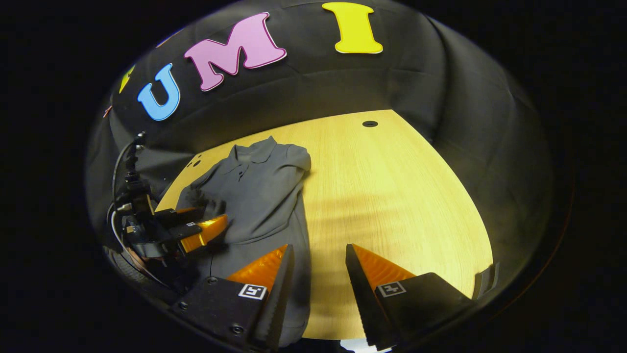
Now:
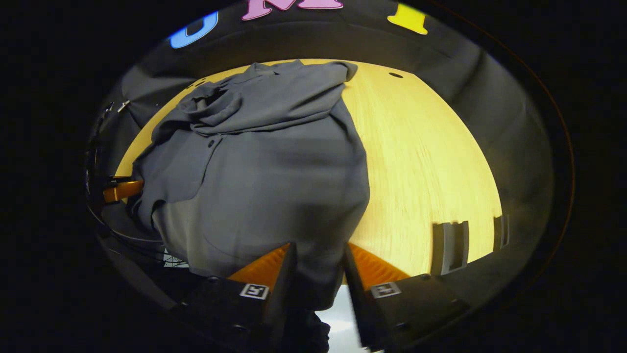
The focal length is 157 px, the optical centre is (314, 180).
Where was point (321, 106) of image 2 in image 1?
[277, 220]
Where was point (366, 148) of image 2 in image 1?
[317, 256]
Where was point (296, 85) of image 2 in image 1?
[254, 201]
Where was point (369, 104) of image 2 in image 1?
[329, 195]
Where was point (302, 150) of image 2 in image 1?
hidden
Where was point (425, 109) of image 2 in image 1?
[397, 171]
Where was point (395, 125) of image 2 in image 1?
[352, 219]
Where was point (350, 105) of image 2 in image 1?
[311, 203]
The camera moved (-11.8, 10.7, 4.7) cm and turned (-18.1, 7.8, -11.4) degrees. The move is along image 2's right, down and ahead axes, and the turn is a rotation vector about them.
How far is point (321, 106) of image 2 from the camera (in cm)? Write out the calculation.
In image 1: (277, 220)
Lens distortion: too large to triangulate
Depth ≈ 21.7 cm
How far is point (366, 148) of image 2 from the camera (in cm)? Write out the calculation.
In image 1: (317, 256)
Lens distortion: too large to triangulate
Depth ≈ 20.3 cm
